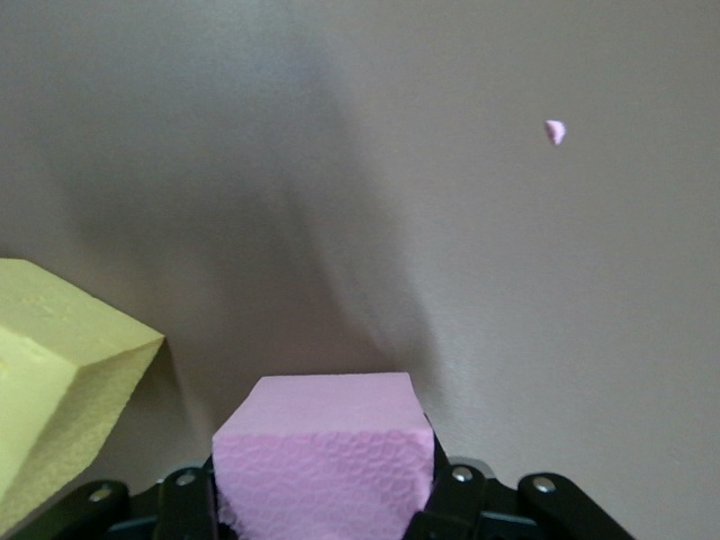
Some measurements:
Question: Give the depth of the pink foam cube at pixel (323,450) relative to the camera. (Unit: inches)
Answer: 4.4 in

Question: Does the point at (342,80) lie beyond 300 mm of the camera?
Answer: no

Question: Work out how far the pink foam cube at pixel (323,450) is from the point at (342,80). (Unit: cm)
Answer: 13.9 cm

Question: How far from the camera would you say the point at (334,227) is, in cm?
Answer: 17.7 cm

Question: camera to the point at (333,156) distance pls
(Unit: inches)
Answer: 6.9 in

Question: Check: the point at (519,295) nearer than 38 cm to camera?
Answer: yes

